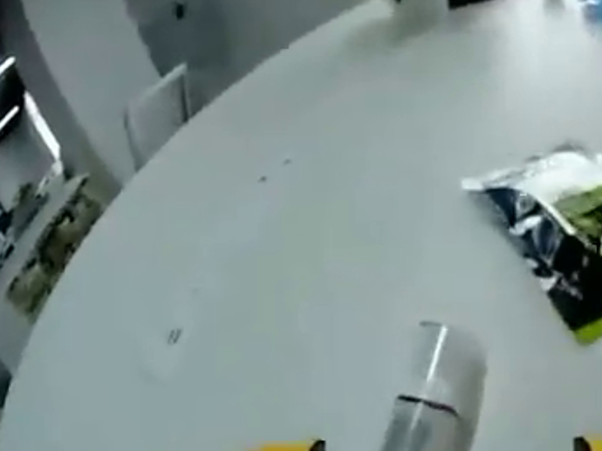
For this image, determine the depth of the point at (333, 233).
Somewhere near 30.2 centimetres.
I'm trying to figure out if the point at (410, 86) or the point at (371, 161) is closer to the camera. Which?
Looks like the point at (371, 161).
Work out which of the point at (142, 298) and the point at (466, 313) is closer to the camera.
The point at (466, 313), by the look of it.
